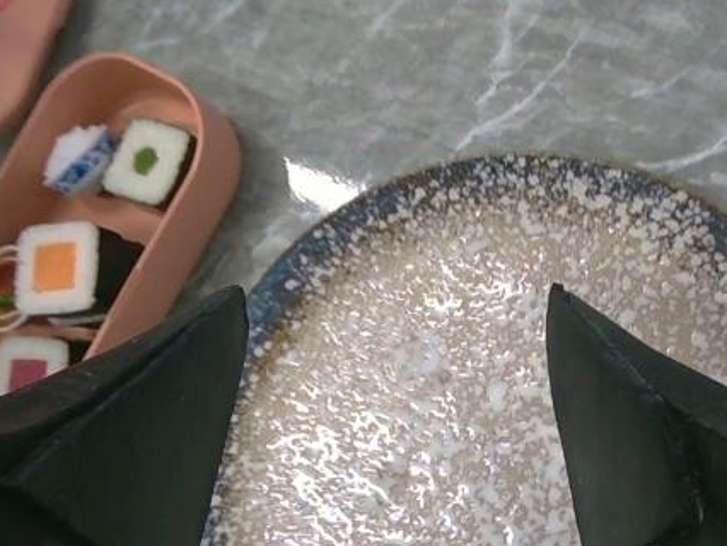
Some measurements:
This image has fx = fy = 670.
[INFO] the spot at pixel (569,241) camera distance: 0.270 m
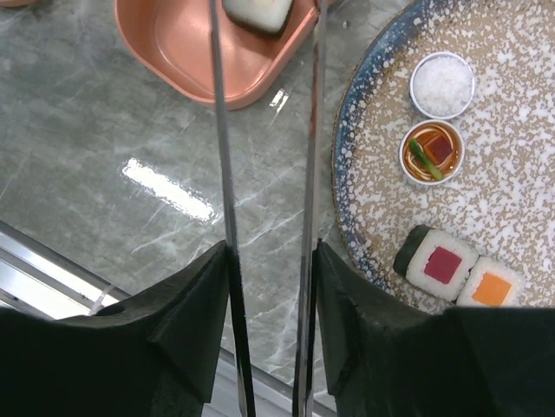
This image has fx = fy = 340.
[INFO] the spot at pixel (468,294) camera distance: 0.233 m
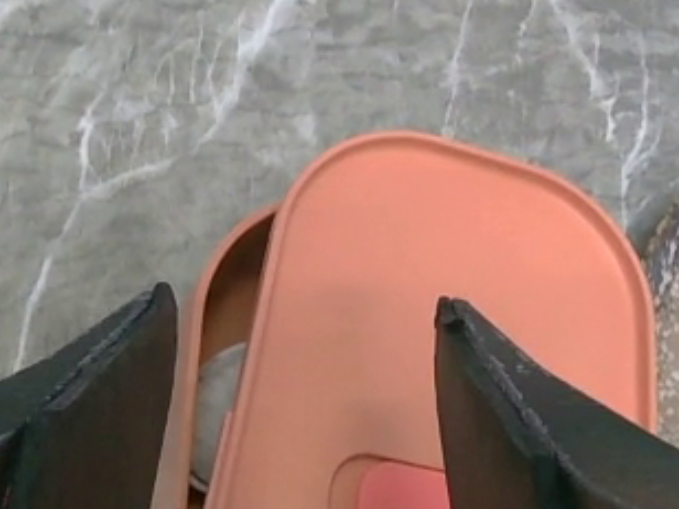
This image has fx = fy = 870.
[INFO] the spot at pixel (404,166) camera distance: 0.224 m
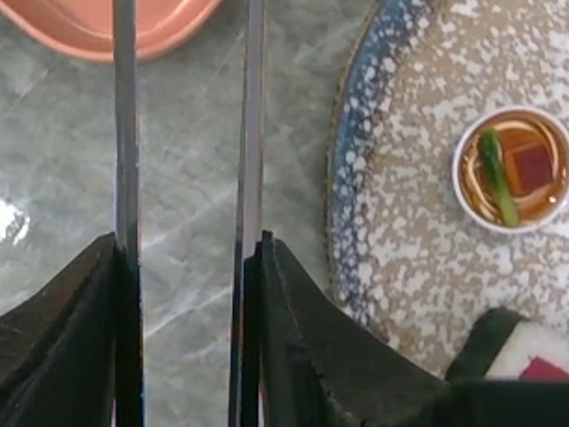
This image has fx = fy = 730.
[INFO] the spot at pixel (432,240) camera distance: 0.268 m
